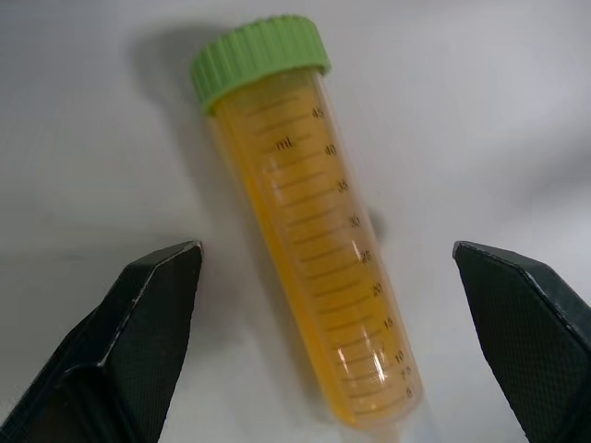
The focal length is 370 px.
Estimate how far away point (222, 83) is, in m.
0.095
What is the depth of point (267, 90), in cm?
9.6
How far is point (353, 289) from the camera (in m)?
0.103
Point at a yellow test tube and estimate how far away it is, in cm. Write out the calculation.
Location: (314, 277)
Edge pixels: (243, 26), (392, 422)
Span in pixels = √((392 - 243)² + (422 - 26)²) = 423 px
True span ≈ 12.0 cm
Depth = focal length × true span / span in pixels = 370 × 12.0 / 423 = 10.5 cm
